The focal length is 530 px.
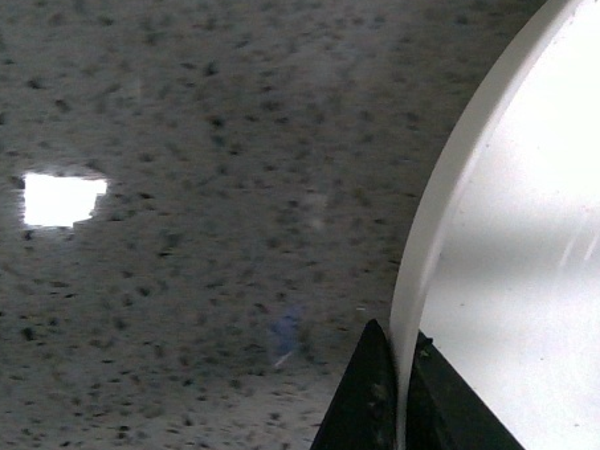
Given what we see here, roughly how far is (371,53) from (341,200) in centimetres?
3.0

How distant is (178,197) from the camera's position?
102mm

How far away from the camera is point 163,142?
0.324 ft

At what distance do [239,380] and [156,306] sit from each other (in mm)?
24

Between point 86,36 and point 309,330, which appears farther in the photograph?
point 309,330

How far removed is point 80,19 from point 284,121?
38 mm

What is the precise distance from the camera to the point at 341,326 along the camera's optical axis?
0.382 ft

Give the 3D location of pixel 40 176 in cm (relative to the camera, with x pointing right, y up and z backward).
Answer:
(-4.5, 0.8, -9.6)

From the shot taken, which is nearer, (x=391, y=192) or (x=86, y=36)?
(x=86, y=36)

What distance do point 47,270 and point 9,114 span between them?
1.11 inches

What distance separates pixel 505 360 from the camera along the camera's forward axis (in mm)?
115

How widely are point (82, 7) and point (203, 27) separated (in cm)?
2.0

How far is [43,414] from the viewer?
4.17 inches

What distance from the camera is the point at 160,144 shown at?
99 millimetres

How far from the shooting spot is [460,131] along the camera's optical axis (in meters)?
0.08

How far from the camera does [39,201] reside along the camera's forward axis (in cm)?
9.7

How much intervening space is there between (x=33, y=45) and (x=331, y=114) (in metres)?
0.05

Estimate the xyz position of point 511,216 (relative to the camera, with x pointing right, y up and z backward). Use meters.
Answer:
(0.044, 0.002, -0.106)

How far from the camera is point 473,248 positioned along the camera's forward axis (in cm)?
10.4

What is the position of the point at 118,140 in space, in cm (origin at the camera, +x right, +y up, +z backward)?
(-3.2, 1.5, -9.7)
